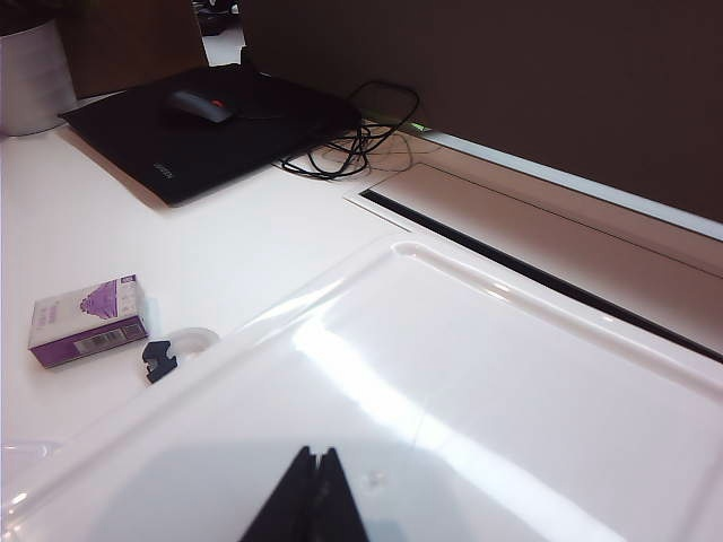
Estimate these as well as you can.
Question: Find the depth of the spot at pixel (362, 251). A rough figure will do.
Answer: 440 millimetres.

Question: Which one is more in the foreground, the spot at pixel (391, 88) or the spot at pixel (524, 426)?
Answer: The spot at pixel (524, 426).

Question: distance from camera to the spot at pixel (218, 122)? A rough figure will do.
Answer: 634 millimetres.

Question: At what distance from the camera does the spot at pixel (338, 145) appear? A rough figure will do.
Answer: 622 millimetres.

